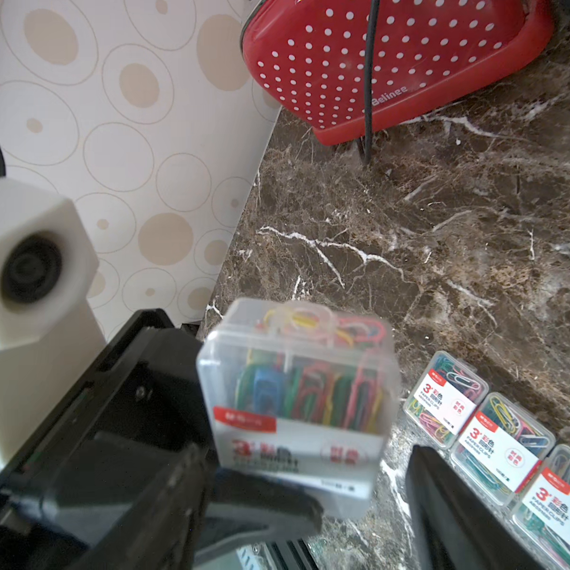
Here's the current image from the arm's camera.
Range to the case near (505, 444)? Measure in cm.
about 25.3 centimetres

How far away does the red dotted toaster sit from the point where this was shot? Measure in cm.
about 28.5 centimetres

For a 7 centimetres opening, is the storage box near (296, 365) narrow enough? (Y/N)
Y

